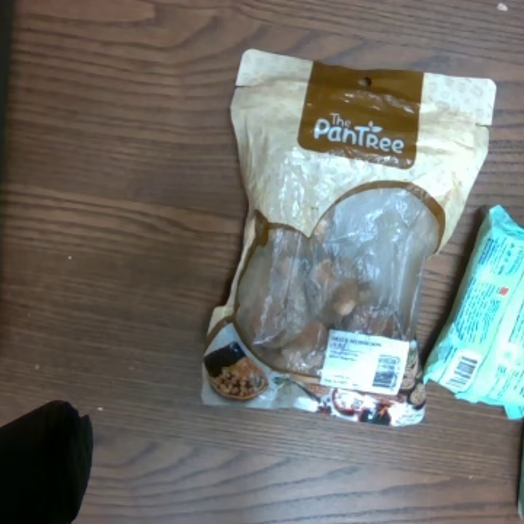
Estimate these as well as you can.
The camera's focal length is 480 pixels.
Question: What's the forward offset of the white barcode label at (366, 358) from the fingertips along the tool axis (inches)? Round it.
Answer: ~6 inches.

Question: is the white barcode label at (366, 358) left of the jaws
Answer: Nope.

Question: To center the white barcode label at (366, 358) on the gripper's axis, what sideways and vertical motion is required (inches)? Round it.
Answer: Right 1 inch, down 4 inches.

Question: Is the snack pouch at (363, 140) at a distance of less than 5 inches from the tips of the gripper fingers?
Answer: Nope.

